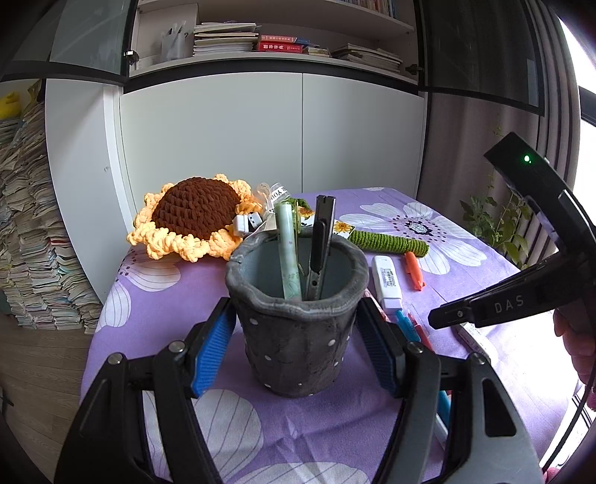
Of the surface at x=215, y=118 and the surface at x=326, y=437, the one nearer the lens is the surface at x=326, y=437.
The distance from the camera to the surface at x=272, y=312 is 3.3 inches.
From the camera's viewpoint, the closer of the surface at x=427, y=308 and the surface at x=436, y=265 is the surface at x=427, y=308.
The distance between the lens and the surface at x=316, y=322 is 3.4 inches.
From the viewpoint of this photo, the surface at x=310, y=438 is 4.2 inches away.
Straight-line distance, the surface at x=215, y=118 to the surface at x=326, y=437: 25.7 inches.
